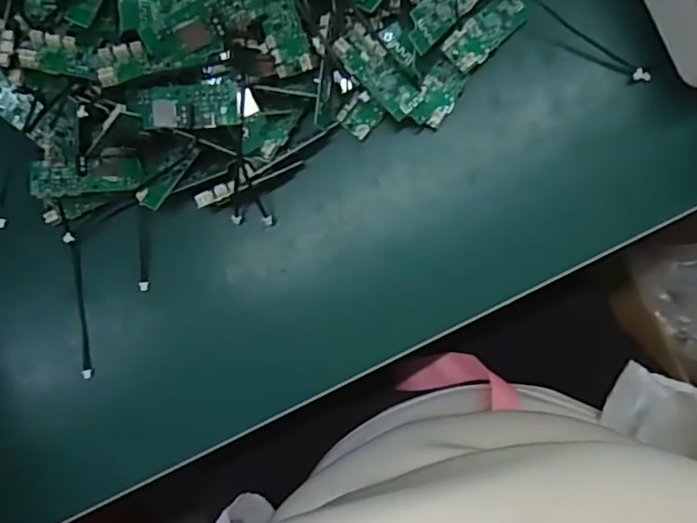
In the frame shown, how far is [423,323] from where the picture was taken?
14.57 inches

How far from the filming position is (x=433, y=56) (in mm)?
360

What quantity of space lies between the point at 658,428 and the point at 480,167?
217mm

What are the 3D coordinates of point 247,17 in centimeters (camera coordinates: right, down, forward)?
(-5.8, -14.0, 33.3)

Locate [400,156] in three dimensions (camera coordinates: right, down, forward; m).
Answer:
(0.034, -0.068, 0.374)

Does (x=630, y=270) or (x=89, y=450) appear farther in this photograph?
(x=630, y=270)

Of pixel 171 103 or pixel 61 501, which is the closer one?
pixel 171 103

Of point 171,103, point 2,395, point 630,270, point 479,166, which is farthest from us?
point 630,270

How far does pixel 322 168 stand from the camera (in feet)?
1.249

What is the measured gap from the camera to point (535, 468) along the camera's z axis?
0.280 m

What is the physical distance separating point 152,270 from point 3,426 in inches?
6.27

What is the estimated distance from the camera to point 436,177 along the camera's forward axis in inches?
14.46

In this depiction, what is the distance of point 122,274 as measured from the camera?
0.378 metres

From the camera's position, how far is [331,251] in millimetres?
377

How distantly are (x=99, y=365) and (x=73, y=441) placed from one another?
59 millimetres

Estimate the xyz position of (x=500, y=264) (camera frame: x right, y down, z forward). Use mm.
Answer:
(96, 2, 366)

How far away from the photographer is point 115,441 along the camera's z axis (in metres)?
0.378

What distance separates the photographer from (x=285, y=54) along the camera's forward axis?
1.155 feet

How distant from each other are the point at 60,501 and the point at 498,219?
341 mm

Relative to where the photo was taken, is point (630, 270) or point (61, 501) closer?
point (61, 501)

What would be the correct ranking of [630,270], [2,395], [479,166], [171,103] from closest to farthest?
[171,103], [479,166], [2,395], [630,270]

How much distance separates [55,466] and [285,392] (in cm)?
17.0

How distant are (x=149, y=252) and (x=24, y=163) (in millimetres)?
94
